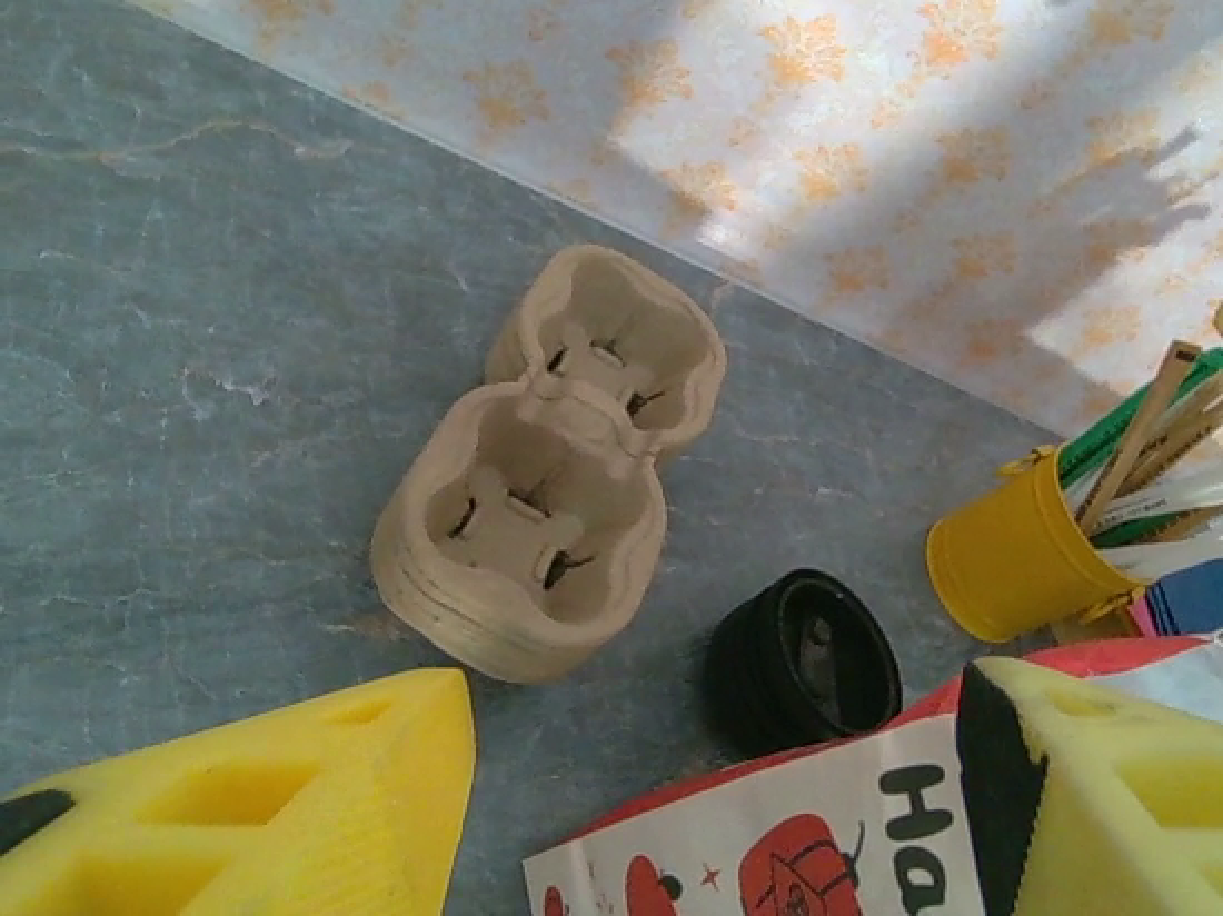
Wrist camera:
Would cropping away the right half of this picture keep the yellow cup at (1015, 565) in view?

no

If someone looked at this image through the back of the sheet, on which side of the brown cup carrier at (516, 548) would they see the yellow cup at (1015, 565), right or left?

left

